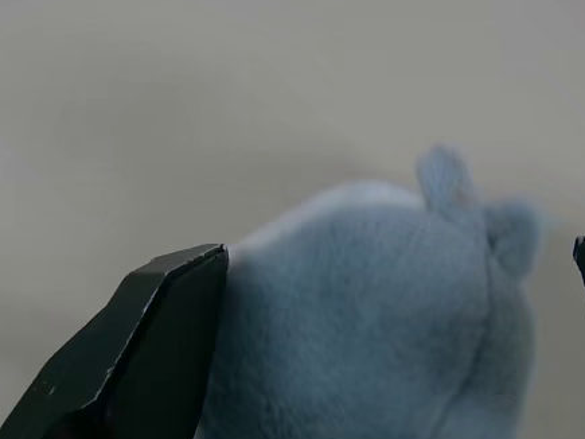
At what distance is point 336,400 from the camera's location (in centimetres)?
8.7

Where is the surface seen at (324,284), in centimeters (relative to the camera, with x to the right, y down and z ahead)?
(0.6, 1.1, 9.2)

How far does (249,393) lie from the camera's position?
88 millimetres

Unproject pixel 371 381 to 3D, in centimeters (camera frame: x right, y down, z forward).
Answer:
(1.3, 2.7, 8.8)

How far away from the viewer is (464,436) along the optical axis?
0.289ft

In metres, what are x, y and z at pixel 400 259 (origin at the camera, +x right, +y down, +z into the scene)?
(0.019, 0.007, 0.092)

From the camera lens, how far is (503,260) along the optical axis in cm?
11.1

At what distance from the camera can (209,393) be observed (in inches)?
3.49

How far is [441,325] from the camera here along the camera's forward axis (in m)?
0.090

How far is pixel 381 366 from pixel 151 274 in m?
0.040

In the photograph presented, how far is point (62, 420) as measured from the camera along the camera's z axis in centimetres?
6.0

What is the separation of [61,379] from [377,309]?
4.9 cm

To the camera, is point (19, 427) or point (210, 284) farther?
point (210, 284)

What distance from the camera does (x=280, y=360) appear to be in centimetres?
8.8

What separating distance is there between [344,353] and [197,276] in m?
0.028

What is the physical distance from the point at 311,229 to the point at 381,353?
0.081 feet

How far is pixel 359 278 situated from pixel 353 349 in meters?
0.012

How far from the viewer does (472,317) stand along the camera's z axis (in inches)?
3.55

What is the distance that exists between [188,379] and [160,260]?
1.8cm
